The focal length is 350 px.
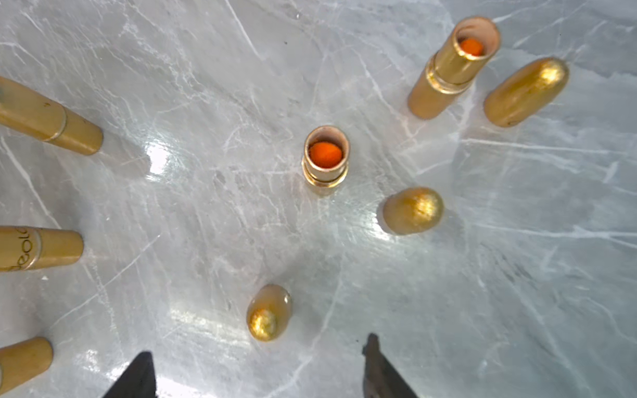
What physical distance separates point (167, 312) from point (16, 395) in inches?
3.65

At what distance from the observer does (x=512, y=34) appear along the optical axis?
0.641 feet

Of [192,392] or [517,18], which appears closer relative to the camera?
[192,392]

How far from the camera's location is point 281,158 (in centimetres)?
18.6

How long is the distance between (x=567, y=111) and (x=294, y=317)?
0.535 feet

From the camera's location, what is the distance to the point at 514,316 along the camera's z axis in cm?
18.0

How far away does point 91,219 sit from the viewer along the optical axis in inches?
7.11

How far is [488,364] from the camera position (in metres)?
0.177

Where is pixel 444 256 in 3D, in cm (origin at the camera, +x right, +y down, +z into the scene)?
(5.8, 2.5, 18.2)

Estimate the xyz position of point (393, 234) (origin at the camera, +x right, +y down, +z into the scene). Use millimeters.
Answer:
(35, 16, 183)

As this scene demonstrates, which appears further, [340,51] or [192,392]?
[340,51]

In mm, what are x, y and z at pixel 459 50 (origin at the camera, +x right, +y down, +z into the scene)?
(49, -50, 132)

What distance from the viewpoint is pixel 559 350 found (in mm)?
178

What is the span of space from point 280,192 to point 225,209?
0.031m

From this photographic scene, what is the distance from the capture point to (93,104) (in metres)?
0.188

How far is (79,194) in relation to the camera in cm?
18.2

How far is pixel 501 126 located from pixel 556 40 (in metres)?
0.051

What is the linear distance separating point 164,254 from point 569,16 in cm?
23.9

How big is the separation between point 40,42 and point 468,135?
25.9 cm

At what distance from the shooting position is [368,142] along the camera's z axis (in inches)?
7.40
